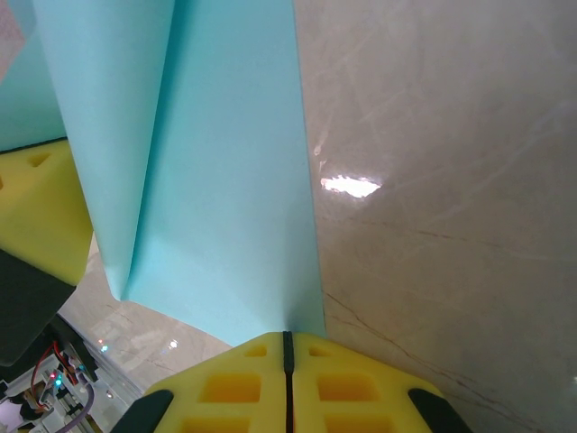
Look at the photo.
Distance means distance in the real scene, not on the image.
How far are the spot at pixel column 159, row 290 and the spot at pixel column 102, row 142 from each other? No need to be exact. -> approx 0.07 m
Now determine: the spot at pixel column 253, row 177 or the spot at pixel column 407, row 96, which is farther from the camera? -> The spot at pixel column 253, row 177 is farther.
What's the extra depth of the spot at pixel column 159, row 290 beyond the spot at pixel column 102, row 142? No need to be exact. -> Something like 0.06 m.
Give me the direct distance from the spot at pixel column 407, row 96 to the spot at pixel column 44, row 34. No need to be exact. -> Looks like 0.07 m.
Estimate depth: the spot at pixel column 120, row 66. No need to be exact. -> Depth: 0.07 m.
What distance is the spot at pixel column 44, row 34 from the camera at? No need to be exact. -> That's 0.06 m.
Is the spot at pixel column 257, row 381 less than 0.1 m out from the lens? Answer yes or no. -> Yes
